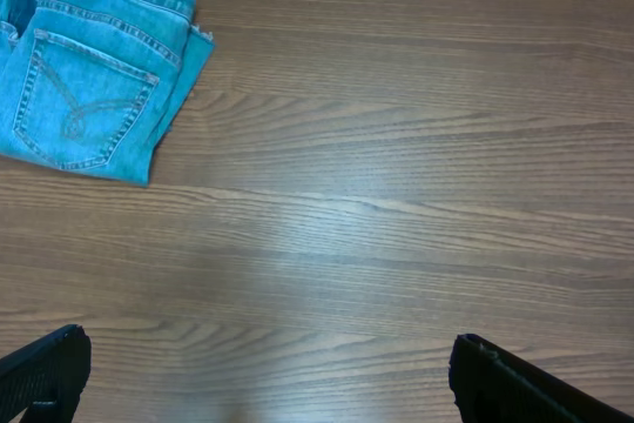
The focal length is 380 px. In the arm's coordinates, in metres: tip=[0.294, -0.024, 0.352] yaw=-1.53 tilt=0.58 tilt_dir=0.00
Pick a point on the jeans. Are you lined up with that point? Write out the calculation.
Jeans: at (83, 95)
Where the gripper would land: (263, 278)
Gap right in the picture ≈ -0.202 m
Gap up in the picture ≈ 0.199 m
Picture right, in the arm's axes = (cos(yaw), sin(yaw)) = (cos(-1.53), sin(-1.53)) = (0.041, -0.999)
Picture up, in the arm's axes = (-sin(yaw), cos(yaw)) = (0.999, 0.041)
Move = gap right × picture right + gap up × picture up = -0.202 × (0.041, -0.999) + 0.199 × (0.999, 0.041) = (0.191, 0.210) m
New position = tip + move = (0.294, -0.024) + (0.191, 0.210) = (0.485, 0.186) m
Length of the move = √(0.191² + 0.210²) = 0.284 m
Lined up (within 0.02 m)? 0.284 ≥ 0.02, so no
